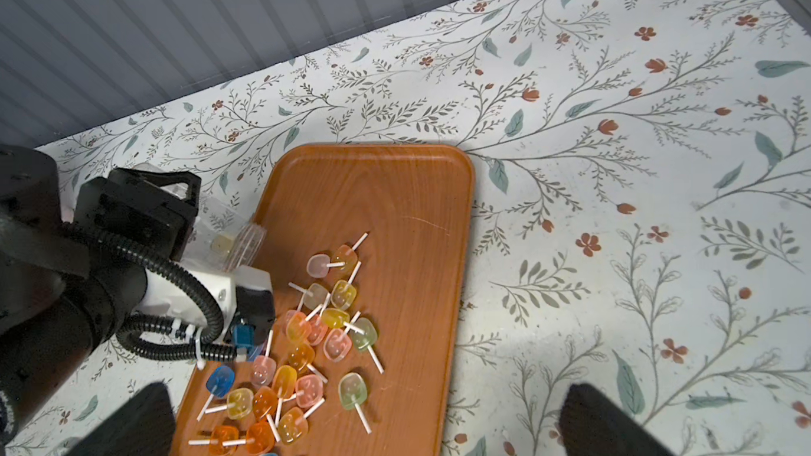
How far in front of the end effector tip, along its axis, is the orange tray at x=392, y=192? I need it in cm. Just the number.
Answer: 27.7
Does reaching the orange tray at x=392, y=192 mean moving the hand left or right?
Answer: right
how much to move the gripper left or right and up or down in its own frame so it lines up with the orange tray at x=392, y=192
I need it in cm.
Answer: 1.6 right; 9.2 down
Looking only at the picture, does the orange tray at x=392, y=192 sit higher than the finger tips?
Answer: yes
